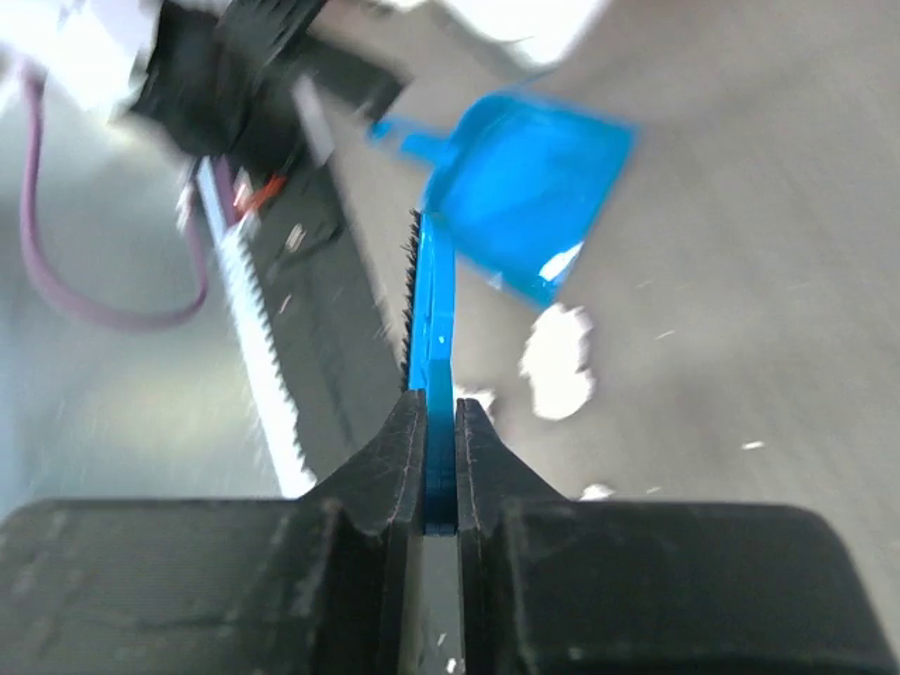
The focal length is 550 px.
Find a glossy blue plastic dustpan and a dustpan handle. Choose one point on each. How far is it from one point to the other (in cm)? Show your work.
Glossy blue plastic dustpan: pixel (526, 172), depth ≈ 38.2 cm
Dustpan handle: pixel (414, 141), depth ≈ 41.4 cm
Offset in the image plane ≈ 8.7 cm
Depth offset = 41.4 − 38.2 = 3.2 cm
Total distance = √(offset in the image plane² + depth offset²) = √(8.7² + 3.2²) = 9.3 cm
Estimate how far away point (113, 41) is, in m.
0.301
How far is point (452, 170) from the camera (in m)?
0.395
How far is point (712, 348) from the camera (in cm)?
32.8
